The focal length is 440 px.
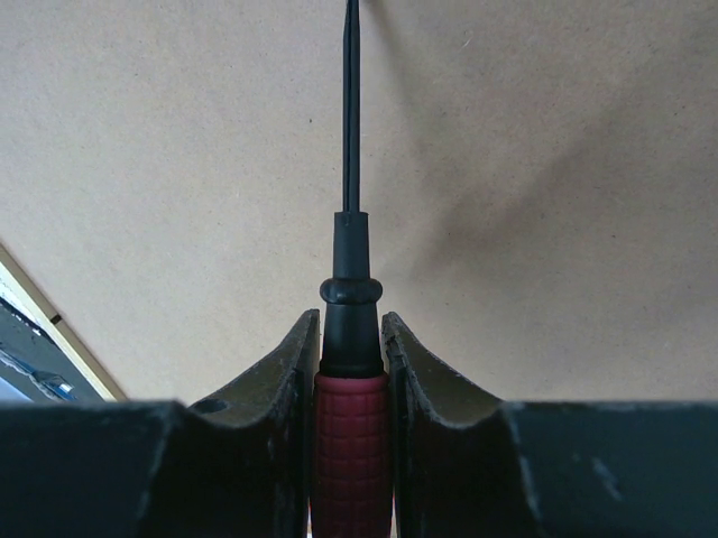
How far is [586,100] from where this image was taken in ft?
0.370

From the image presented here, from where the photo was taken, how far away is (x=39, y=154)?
0.204 m

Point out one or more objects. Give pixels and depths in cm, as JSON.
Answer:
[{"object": "screwdriver", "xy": [350, 426], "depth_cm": 10.5}]

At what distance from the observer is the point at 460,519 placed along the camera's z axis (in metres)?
0.058

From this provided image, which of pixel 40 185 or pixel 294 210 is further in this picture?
pixel 40 185

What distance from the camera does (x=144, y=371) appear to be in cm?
28.0

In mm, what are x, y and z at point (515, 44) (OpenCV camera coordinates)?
(41, -58, 112)

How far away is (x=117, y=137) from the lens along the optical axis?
18.0 centimetres

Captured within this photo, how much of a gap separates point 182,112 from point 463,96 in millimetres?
103

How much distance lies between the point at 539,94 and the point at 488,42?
19 mm

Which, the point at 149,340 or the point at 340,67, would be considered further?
the point at 149,340

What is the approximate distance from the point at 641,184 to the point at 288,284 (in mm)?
131

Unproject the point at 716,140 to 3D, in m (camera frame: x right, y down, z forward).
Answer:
(0.088, -0.032, 0.107)

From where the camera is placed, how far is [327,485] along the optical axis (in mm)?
103

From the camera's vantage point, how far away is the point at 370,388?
10.9 centimetres

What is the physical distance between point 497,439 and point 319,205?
130 mm

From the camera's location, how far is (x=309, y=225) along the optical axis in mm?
168
